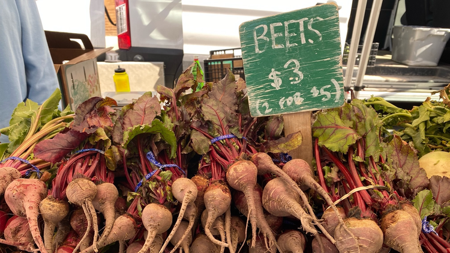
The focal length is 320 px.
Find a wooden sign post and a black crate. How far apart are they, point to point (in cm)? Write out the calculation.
Wooden sign post: at (293, 67), depth ≈ 51.3 cm
Black crate: at (223, 64), depth ≈ 113.8 cm
Difference in the image plane ≈ 17.1 cm
Depth difference = 113.8 - 51.3 = 62.5 cm
Distance = sqrt(difference in the image plane^2 + depth difference^2) = sqrt(17.1^2 + 62.5^2) = 64.8 cm
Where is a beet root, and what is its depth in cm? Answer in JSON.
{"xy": [273, 169], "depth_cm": 46.4}
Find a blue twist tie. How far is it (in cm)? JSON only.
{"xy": [158, 165], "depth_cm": 50.0}
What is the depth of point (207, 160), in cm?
52.0
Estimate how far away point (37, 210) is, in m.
0.462
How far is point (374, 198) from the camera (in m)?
0.459
